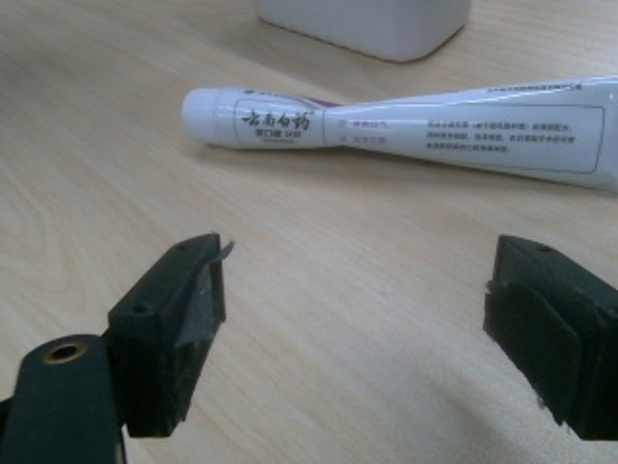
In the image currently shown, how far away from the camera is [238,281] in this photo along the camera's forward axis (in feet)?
0.555

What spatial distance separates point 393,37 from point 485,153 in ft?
0.316

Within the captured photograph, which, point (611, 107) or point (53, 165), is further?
point (53, 165)

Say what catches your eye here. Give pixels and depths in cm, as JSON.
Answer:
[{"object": "white toothpaste tube", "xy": [421, 124], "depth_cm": 16.6}]

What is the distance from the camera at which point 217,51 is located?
0.281m

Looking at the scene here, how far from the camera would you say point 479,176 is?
177 millimetres

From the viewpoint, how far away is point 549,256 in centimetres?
8.4

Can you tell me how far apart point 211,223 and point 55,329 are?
7.6 centimetres

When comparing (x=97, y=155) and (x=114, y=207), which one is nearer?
(x=114, y=207)

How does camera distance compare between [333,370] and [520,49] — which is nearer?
[333,370]

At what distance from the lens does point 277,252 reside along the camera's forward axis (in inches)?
6.84

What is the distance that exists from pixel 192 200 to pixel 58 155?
0.102 meters

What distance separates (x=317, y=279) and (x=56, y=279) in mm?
118

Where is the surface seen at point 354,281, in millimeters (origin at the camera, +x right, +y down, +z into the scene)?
(17, 19, 159)

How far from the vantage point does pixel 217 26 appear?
0.992 feet

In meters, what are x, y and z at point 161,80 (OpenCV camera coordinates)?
(-0.095, -0.098, 0.272)

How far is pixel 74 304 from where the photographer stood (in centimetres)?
17.8

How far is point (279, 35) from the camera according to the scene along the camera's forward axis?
27.8cm
